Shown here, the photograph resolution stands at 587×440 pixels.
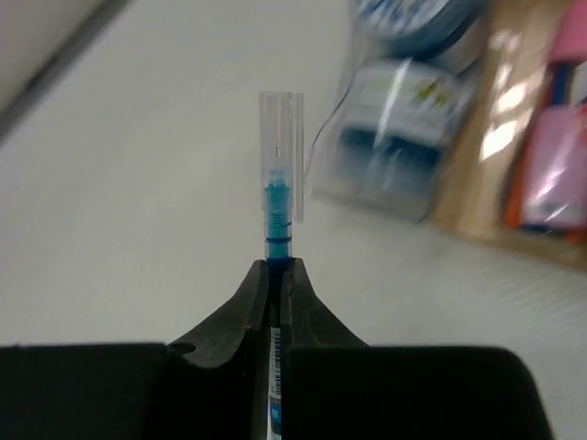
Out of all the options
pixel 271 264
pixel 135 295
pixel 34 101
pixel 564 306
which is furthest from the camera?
pixel 34 101

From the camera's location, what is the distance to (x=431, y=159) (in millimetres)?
212

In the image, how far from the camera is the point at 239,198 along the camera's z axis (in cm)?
35.3

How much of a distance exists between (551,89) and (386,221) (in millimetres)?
126

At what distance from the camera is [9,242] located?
0.53 metres

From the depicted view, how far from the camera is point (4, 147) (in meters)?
0.55

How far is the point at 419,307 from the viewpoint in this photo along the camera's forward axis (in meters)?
0.28

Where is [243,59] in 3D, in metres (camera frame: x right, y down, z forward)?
(-0.044, -0.140, 0.358)

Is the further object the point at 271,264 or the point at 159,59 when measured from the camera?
the point at 159,59

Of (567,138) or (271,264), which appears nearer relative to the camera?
(271,264)

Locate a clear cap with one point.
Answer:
[281, 165]

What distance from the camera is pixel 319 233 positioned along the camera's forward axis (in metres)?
0.32

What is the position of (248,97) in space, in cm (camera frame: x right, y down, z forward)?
(-3.9, -10.5, 35.4)

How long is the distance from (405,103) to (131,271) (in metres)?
0.32

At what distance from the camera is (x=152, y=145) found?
407mm

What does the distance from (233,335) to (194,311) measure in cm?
30.5

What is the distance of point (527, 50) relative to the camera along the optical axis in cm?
25.0

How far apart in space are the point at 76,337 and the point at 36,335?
7.8 cm
